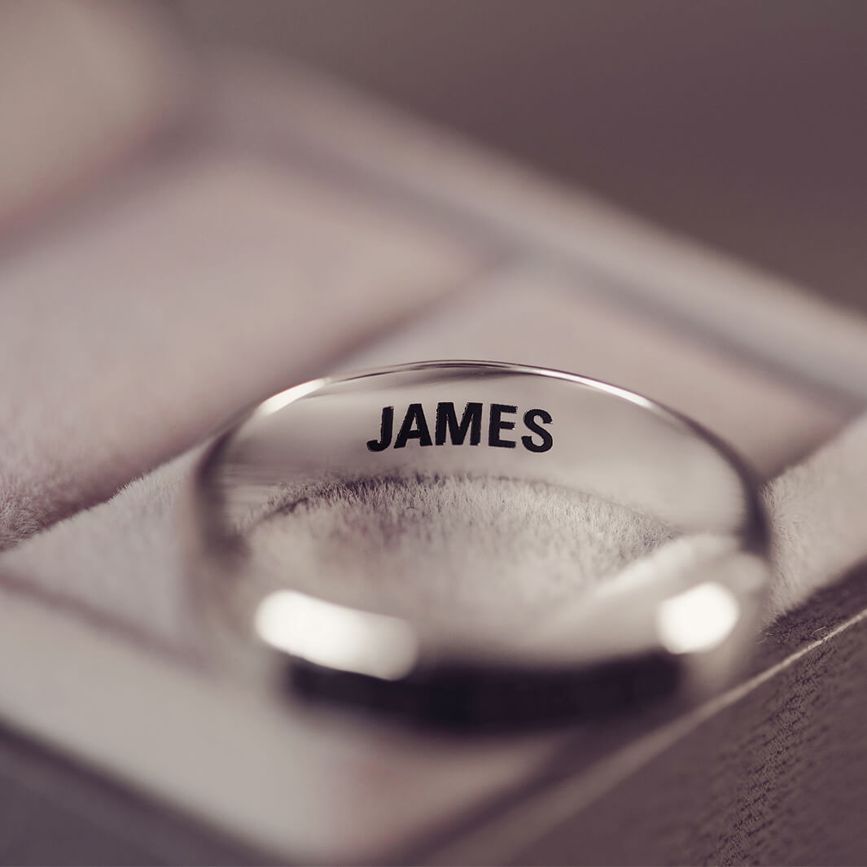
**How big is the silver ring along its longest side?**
Roughly 21 mm.

